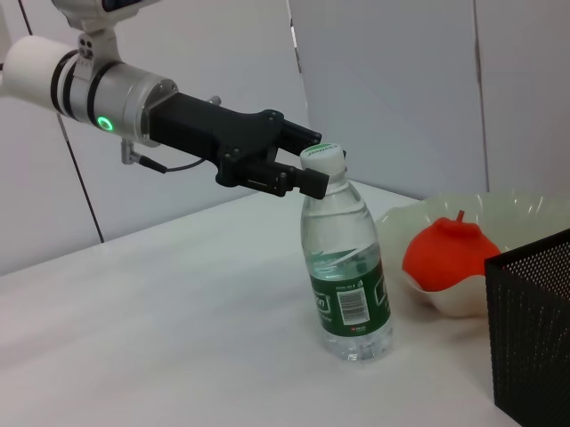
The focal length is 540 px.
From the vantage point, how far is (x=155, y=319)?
0.581 metres

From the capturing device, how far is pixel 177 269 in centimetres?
70.1

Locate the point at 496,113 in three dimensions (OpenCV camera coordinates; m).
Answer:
(0.229, -0.113, 0.606)

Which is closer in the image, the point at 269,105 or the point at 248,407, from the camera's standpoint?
the point at 248,407

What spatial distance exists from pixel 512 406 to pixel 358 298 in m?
0.127

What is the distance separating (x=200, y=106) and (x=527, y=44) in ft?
1.127

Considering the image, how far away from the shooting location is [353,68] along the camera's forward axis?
81.7 centimetres

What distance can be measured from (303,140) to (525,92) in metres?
0.275

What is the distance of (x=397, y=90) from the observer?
0.742 m

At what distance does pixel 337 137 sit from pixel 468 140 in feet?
0.994

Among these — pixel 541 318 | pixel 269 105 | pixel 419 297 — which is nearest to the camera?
pixel 541 318

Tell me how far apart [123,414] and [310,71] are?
2.167 ft

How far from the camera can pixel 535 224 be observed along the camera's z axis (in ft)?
1.811

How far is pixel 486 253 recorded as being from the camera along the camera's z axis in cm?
47.1

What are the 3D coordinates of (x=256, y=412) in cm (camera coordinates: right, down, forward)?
(-2.6, 14.9, 40.8)

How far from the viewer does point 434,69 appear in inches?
26.31

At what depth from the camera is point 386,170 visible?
0.826 meters

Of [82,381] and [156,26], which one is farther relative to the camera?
[156,26]

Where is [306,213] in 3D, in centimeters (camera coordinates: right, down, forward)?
(1.2, -0.1, 42.4)

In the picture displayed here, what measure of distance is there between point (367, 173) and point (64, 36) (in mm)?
497

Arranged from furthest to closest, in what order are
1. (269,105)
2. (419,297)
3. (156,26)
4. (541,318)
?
(269,105), (156,26), (419,297), (541,318)

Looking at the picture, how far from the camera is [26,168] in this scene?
805 mm

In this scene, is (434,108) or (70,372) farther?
(434,108)
